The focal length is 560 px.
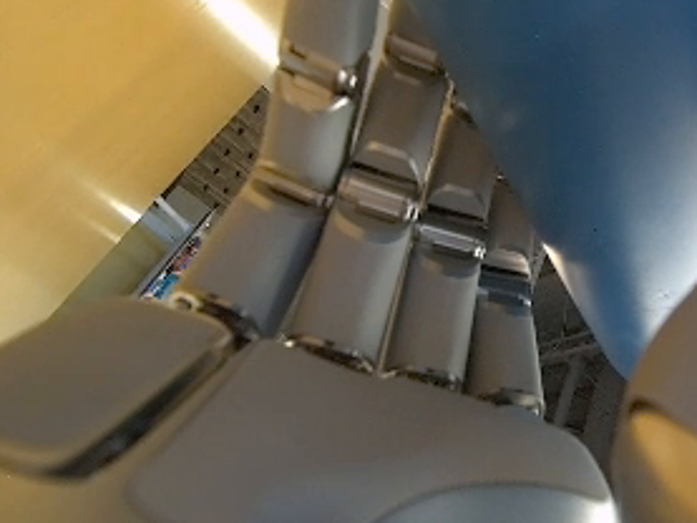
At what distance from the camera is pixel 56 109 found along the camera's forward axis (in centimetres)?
56.1

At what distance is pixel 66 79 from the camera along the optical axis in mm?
528

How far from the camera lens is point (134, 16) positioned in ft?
1.80

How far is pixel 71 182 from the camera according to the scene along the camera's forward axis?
2.544 ft

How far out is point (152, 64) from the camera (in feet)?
2.25

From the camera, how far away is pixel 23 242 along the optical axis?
784 mm
